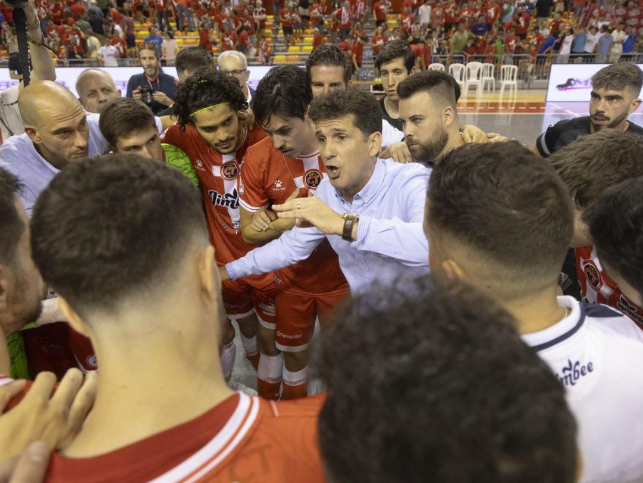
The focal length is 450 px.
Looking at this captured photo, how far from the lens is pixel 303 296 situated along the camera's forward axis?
3163mm

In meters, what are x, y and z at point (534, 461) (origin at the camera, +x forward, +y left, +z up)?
(0.57, -0.27, -0.28)

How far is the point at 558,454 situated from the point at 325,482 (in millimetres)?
538

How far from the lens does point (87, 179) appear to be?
998 millimetres

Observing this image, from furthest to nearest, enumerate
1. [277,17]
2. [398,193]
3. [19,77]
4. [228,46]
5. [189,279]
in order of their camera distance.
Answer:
1. [277,17]
2. [228,46]
3. [19,77]
4. [398,193]
5. [189,279]

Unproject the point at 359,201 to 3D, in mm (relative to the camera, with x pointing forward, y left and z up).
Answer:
(2652, -224, 237)

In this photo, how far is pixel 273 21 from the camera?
72.7 feet

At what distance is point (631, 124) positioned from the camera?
13.6 ft

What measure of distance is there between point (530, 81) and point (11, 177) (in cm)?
1862

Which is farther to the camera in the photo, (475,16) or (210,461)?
(475,16)

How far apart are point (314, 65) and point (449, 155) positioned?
3.06 meters

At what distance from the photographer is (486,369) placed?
1.99 ft

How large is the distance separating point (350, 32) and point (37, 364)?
785 inches

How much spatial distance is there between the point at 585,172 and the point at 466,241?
43.2 inches

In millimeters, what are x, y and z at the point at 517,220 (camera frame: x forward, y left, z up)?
(1197, -524, 56)

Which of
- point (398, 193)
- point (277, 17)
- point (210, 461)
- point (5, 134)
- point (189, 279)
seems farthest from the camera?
point (277, 17)

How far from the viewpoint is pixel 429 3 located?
817 inches

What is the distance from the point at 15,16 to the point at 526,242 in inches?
139

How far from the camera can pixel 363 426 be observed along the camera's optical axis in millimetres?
614

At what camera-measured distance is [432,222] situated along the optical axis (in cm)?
135

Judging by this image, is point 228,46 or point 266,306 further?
point 228,46

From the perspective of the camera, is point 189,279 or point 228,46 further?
point 228,46

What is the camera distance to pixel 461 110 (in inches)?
531
